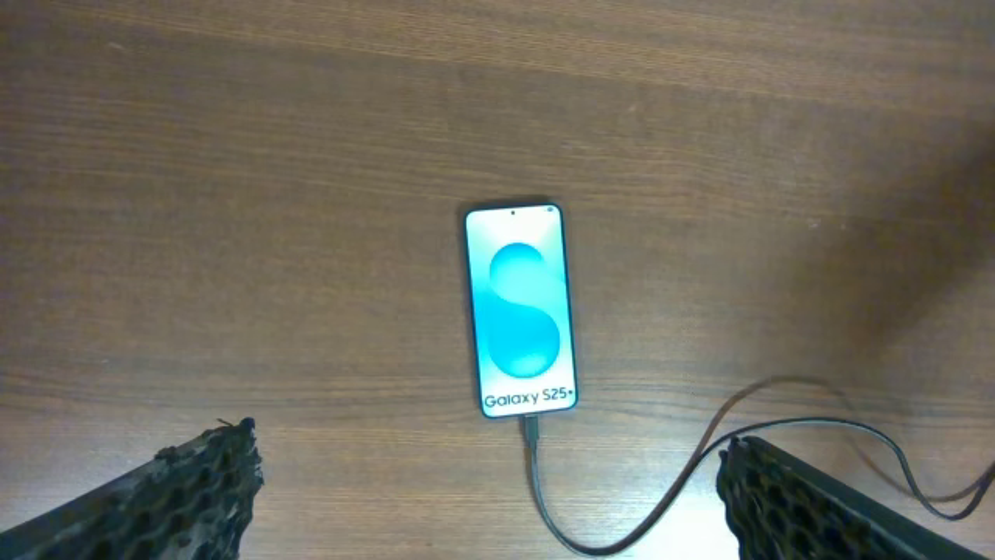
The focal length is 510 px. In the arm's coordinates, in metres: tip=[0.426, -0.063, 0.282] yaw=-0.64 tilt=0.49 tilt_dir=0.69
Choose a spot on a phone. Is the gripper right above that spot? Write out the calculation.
Phone: pixel (516, 246)
Going straight down, the gripper lands at: (448, 333)
Gap right in the image ≈ 0.050 m
Gap up in the image ≈ 0.066 m
Image right, in the arm's axes = (cos(yaw), sin(yaw)) = (cos(-0.64), sin(-0.64)) = (0.802, -0.597)
Image up, in the arm's axes = (-sin(yaw), cos(yaw)) = (0.597, 0.802)
Move = gap right · image right + gap up · image up = 0.050 · (0.802, -0.597) + 0.066 · (0.597, 0.802) = (0.080, 0.023) m
Goal = tip + move = (0.426, -0.063) + (0.080, 0.023) = (0.506, -0.040) m
Length of the move = √(0.080² + 0.023²) = 0.083 m
Lined up (within 0.02 m)? 0.083 ≥ 0.02, so no
